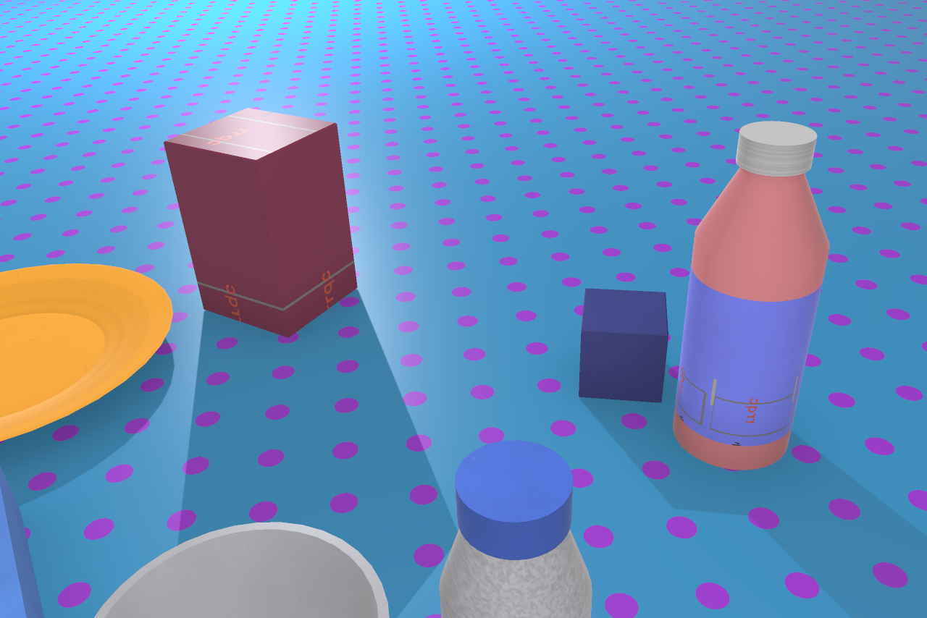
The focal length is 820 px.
(1) What's the depth to the cube near (623,345) (cm)? Just the number.
Solution: 42.5
(2) Tell me the distance from the viewpoint to the box near (265,217). In cm, please. Just the number.
Solution: 46.8
(3) How far is the bottle near (752,303) from where the picture was taken (cm)? Just the number.
Solution: 34.7
(4) What's the camera depth reading for pixel (795,404) (cm)? Just the number.
Solution: 38.7
(5) Looking at this photo, what's the depth of pixel (329,122) (cm)? Just the number.
Solution: 50.1
